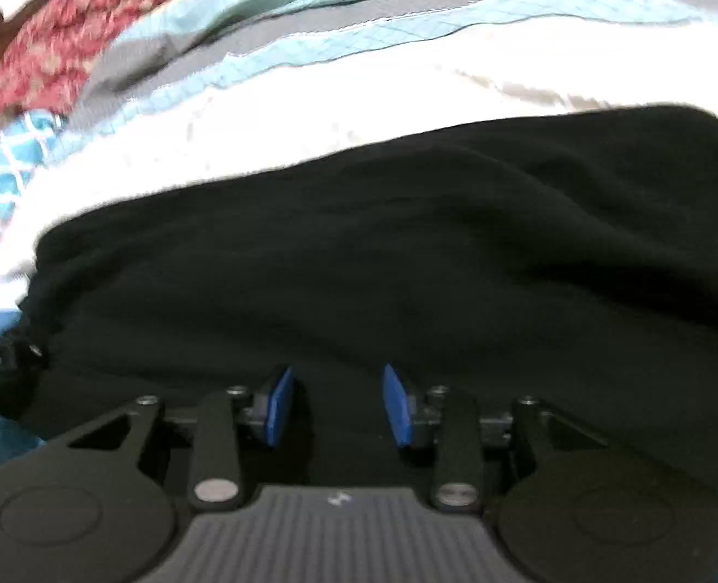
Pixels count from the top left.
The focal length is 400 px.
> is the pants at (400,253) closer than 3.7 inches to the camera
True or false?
false
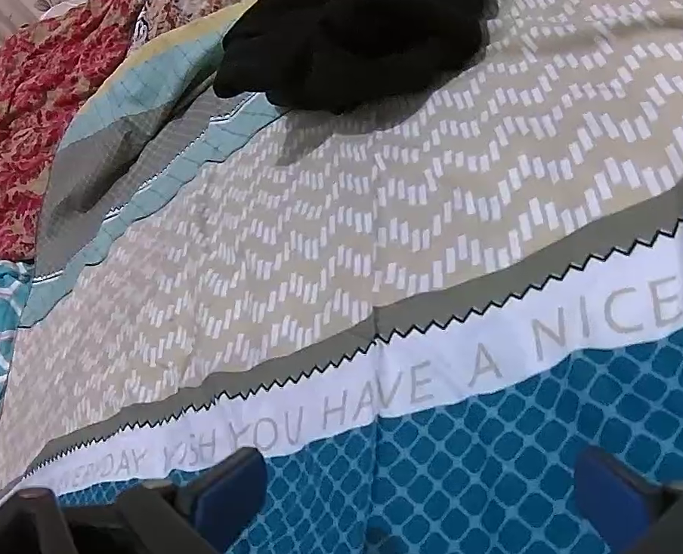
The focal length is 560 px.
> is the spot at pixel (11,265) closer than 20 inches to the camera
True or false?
false
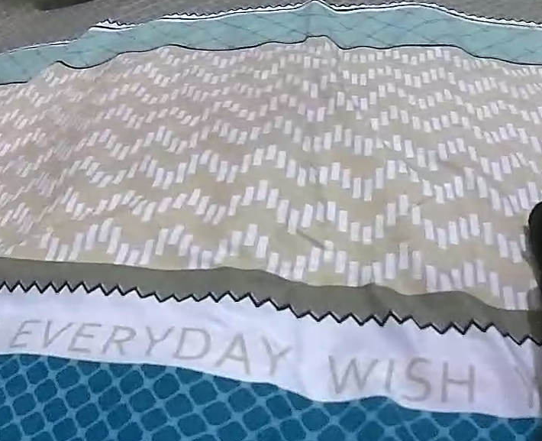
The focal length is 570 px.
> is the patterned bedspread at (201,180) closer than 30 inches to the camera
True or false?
true
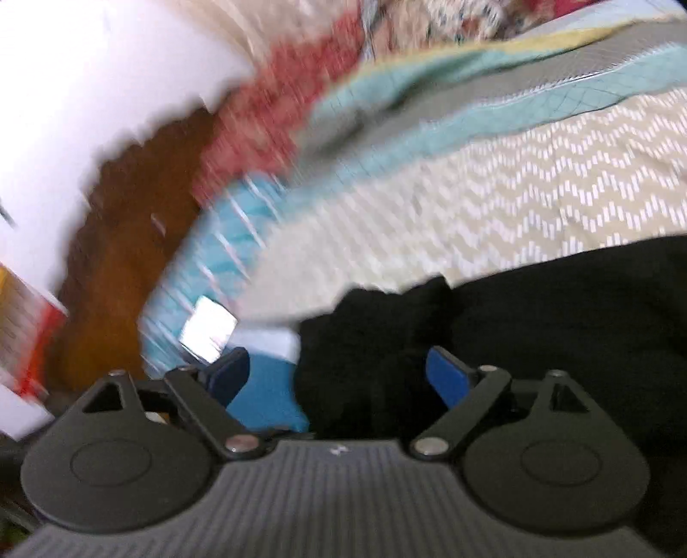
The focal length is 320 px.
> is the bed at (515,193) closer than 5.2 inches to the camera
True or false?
false
